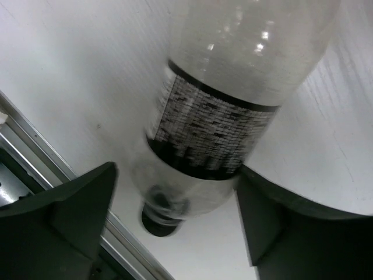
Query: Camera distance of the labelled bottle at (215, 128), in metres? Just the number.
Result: 0.091
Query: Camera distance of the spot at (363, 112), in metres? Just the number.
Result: 0.133
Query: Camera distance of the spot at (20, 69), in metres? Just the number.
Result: 0.153
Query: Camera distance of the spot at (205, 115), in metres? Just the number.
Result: 0.090
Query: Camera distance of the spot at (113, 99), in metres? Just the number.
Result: 0.152
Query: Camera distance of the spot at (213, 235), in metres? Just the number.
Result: 0.194
